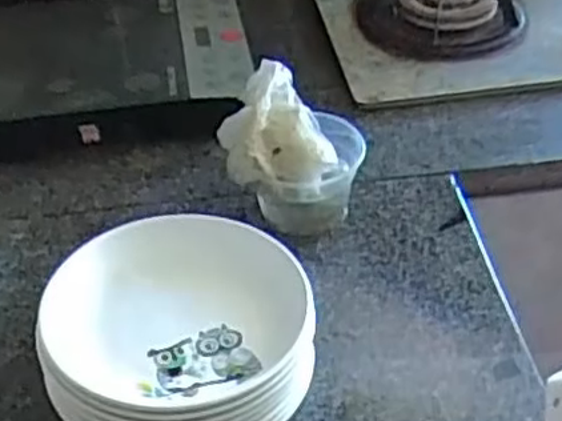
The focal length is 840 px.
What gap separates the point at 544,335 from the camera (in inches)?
46.60

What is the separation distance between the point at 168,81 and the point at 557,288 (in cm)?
58.3

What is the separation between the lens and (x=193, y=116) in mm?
932

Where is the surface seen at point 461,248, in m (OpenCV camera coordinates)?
(0.174, 0.037, 0.810)

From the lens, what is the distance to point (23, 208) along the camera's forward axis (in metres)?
0.898

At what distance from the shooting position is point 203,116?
930 mm

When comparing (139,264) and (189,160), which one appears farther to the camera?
(189,160)

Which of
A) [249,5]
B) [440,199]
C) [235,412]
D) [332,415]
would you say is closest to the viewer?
[235,412]

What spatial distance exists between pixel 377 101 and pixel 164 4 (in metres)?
0.321

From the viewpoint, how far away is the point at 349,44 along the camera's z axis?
107.3 centimetres

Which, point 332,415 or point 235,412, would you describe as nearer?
point 235,412

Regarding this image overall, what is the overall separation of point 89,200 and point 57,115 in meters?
0.106

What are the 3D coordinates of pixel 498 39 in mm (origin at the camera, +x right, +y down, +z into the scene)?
(280, -220, 1076)

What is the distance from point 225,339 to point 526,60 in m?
0.600

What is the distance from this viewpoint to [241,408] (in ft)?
1.908

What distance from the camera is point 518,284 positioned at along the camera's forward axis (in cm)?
110.6

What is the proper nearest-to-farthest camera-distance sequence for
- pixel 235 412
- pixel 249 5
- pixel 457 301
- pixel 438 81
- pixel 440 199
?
pixel 235 412 → pixel 457 301 → pixel 440 199 → pixel 438 81 → pixel 249 5

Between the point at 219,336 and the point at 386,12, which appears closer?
the point at 219,336

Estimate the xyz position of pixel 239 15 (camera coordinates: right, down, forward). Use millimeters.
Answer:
(-55, -257, 1111)

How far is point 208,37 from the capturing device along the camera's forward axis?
1.041 meters

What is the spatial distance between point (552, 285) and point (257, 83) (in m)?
0.540

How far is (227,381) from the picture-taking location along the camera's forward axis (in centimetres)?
60.2

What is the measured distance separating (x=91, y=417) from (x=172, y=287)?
12.8 centimetres
